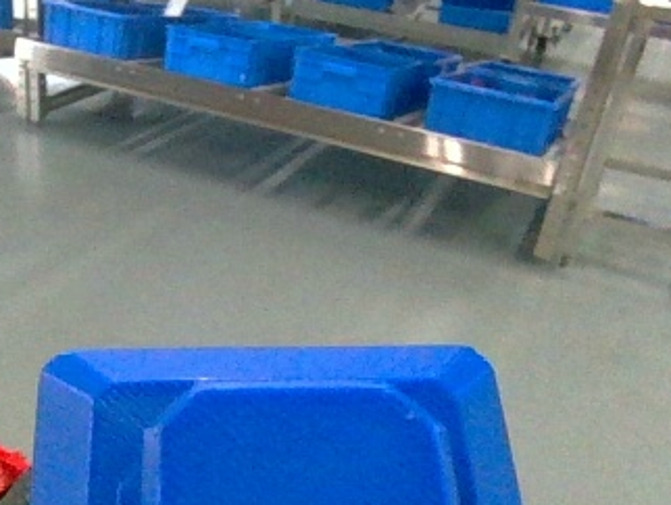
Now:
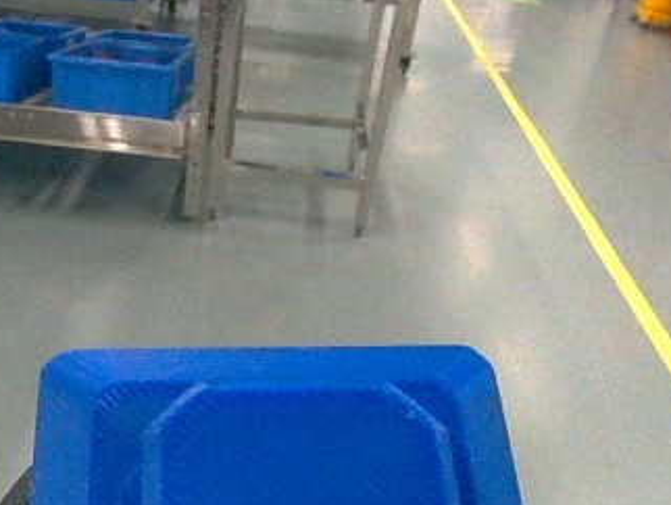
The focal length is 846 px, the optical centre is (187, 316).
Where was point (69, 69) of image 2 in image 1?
[448, 94]
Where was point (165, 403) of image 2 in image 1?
moved
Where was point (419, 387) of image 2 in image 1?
on the gripper
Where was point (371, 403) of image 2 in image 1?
on the gripper
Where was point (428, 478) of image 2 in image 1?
on the gripper
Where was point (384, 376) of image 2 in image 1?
on the gripper
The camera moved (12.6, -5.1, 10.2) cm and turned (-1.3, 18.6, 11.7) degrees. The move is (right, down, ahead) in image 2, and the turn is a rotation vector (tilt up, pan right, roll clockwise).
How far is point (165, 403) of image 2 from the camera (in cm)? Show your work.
Same point in image 1: it moved, so can't triangulate
Depth ~ 7.2 cm
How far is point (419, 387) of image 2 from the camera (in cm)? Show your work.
Same point in image 1: it moves with the camera, so can't triangulate
Depth ~ 7.3 cm
